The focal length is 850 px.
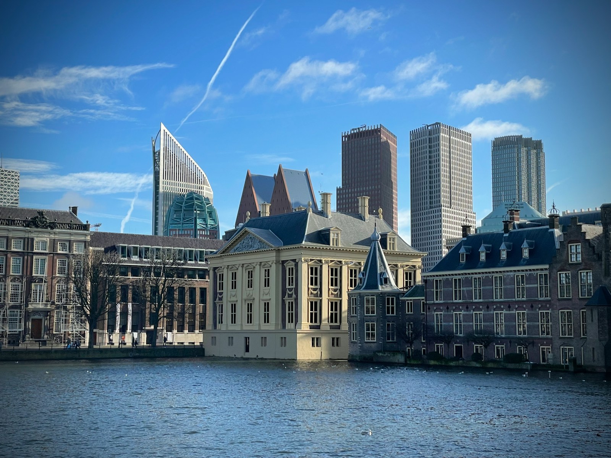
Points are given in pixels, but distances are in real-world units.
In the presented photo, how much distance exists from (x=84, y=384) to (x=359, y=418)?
3007 centimetres

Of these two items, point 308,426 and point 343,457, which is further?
point 308,426

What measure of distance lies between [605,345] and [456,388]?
19194 mm

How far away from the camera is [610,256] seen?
78062mm

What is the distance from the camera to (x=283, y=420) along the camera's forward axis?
47844 mm

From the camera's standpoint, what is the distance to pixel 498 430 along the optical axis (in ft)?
144

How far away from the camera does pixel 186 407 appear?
54406mm

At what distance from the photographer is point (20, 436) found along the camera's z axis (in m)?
41.9

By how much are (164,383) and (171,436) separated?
30.2 m

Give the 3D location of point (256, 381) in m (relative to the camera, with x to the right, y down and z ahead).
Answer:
(-4.27, 13.13, 73.62)

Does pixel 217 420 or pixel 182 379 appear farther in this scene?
pixel 182 379

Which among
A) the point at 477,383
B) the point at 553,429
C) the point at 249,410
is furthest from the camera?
the point at 477,383

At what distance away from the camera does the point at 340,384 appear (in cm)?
6856

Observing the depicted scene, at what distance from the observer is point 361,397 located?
59.3 meters

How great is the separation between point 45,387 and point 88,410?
15.5m

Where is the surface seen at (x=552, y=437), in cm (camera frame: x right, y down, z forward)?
(1208, 1022, 4172)

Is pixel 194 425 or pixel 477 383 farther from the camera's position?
pixel 477 383

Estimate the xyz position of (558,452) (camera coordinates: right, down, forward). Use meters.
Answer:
(11.27, 9.94, 38.03)

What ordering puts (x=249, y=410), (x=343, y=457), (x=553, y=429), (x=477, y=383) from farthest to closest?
(x=477, y=383) > (x=249, y=410) > (x=553, y=429) > (x=343, y=457)

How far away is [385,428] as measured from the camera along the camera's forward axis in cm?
4503

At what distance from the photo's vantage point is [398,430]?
44344 mm

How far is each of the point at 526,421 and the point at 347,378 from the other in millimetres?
29051

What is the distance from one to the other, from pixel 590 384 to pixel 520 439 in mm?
26213
